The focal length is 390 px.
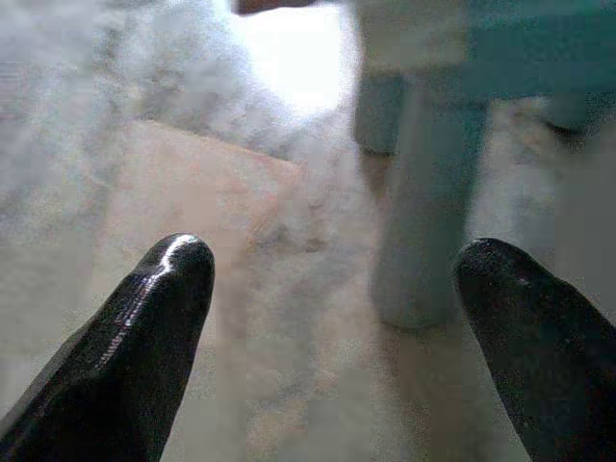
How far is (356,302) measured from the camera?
445 millimetres

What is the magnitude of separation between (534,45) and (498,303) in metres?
0.16

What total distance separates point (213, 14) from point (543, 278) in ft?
3.42

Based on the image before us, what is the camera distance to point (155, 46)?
34.56 inches

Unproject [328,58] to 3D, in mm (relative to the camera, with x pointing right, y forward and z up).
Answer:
(35, 750, 331)

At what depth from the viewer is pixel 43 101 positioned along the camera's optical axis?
82.0cm

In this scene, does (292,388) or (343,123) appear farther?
(343,123)

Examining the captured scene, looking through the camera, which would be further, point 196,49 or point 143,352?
point 196,49

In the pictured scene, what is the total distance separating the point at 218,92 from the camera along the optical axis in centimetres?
73.1

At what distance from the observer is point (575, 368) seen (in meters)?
0.06

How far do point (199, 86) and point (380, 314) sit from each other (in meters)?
0.58

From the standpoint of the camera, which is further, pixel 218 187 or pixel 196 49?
pixel 196 49

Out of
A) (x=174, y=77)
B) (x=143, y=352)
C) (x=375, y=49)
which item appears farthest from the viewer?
(x=174, y=77)

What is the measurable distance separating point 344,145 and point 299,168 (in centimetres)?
7.8

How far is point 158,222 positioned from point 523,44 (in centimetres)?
50.0

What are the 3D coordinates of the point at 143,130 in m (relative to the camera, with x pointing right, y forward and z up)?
(-0.298, 0.697, 0.179)

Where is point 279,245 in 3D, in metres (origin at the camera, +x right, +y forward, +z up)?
(-0.040, 0.507, -0.020)

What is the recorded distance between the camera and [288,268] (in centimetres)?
48.7

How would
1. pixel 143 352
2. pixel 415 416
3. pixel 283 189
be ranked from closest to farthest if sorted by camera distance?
pixel 143 352, pixel 415 416, pixel 283 189

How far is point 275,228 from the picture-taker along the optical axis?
20.64 inches

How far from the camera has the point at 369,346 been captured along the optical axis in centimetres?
41.4

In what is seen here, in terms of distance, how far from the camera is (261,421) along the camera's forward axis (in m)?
0.39

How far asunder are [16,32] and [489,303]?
1392mm
